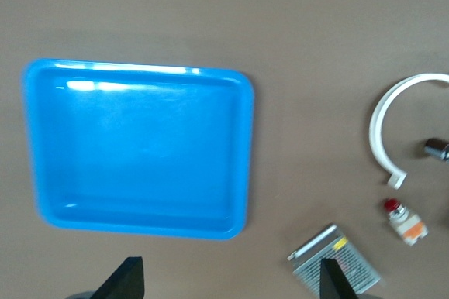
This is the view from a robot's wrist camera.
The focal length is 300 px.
<question>I'd like to know the width of the blue plastic tray at column 140, row 146. Measure in cm. Reply in plain English.</question>
<answer>33.4 cm or so.</answer>
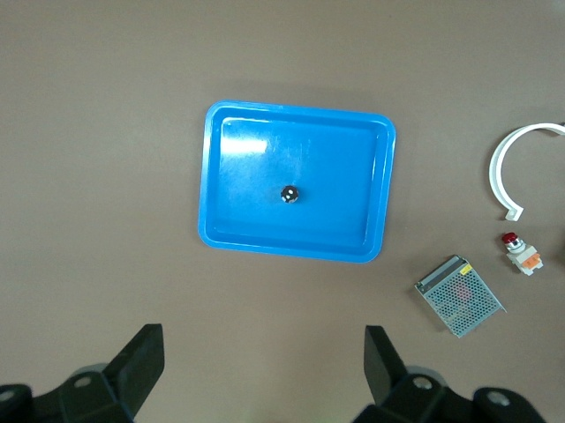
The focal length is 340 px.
<question>I'd like to know the width of the blue tray at column 330, row 154. Measure in cm. Reply in plain English.</question>
<answer>33.3 cm or so.</answer>
